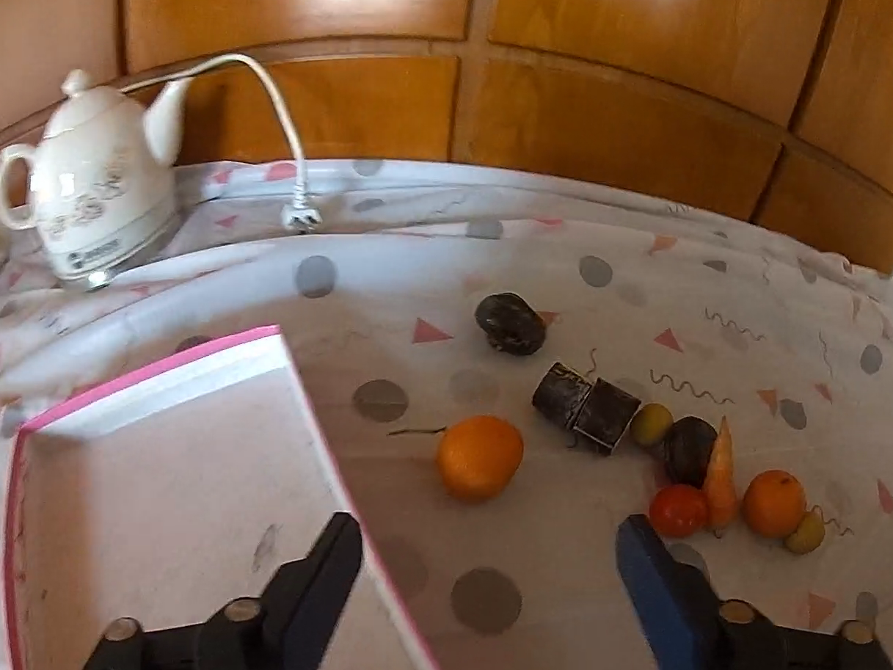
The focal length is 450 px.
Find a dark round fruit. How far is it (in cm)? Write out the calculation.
Location: (511, 323)
Edge pixels: (483, 299), (536, 351)
Size in the image = sqrt((536 - 483)^2 + (351 - 299)^2) = 74 px
Actual size: about 4.5 cm
Distance from the camera = focal length * actual size / size in the image = 450 * 4.5 / 74 = 27.4 cm
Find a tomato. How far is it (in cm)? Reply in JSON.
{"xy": [679, 510], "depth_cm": 20.1}
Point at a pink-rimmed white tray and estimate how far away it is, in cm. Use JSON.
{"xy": [162, 387], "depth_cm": 19.9}
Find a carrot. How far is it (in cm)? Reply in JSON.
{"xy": [721, 472], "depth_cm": 20.5}
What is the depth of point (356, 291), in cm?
29.1
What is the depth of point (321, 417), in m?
0.22
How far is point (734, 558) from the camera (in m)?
0.21
